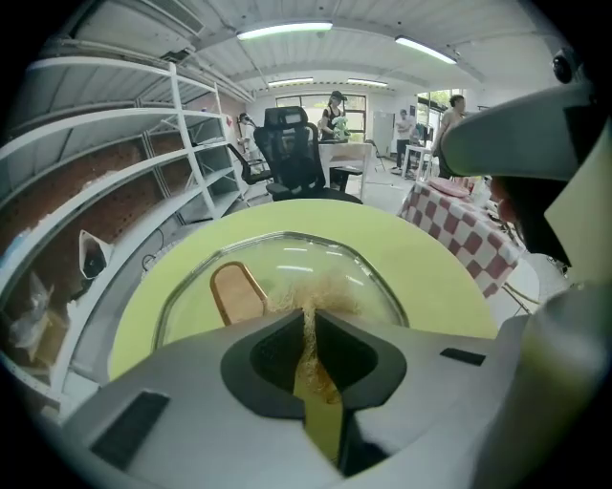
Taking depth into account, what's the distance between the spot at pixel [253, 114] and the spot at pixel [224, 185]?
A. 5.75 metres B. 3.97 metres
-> B. 3.97 metres
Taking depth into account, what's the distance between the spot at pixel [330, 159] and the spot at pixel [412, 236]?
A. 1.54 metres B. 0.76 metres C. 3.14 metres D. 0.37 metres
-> A. 1.54 metres
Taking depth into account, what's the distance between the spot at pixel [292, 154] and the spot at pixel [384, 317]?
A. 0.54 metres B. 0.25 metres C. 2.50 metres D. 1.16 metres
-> D. 1.16 metres
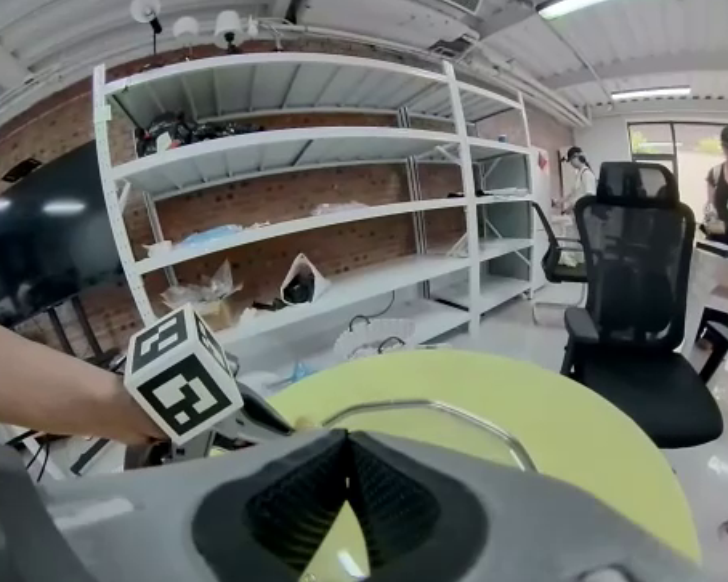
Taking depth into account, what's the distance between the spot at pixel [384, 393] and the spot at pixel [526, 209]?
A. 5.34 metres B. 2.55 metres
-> B. 2.55 metres
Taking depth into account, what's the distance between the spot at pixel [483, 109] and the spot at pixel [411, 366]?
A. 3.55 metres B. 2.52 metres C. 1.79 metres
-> B. 2.52 metres
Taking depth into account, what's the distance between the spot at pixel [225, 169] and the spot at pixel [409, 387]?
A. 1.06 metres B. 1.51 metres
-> B. 1.51 metres
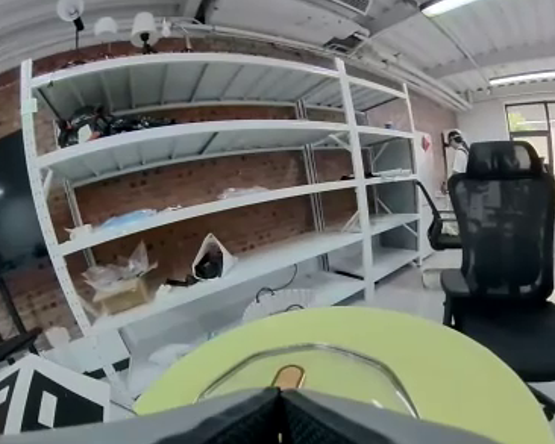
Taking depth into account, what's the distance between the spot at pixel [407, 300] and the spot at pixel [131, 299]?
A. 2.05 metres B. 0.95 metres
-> A. 2.05 metres
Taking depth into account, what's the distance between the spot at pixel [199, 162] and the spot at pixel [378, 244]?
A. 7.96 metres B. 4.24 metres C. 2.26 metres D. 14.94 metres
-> C. 2.26 metres
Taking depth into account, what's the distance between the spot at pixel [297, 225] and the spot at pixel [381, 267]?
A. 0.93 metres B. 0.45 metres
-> A. 0.93 metres
